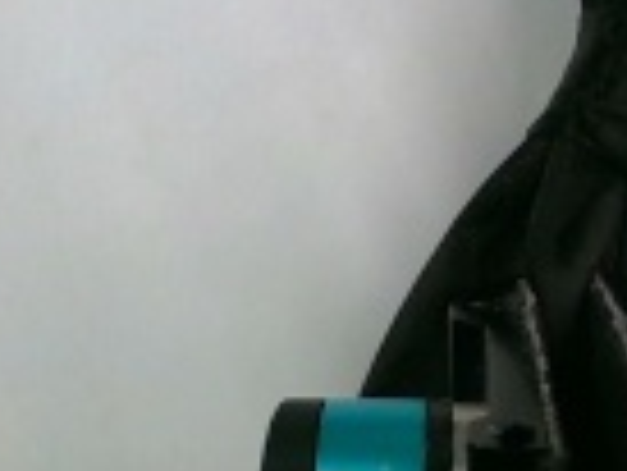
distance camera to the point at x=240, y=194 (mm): 137
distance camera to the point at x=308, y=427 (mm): 86
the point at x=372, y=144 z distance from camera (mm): 135
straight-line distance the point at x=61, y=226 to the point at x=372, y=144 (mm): 43
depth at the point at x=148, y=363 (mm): 133
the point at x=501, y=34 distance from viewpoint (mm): 136
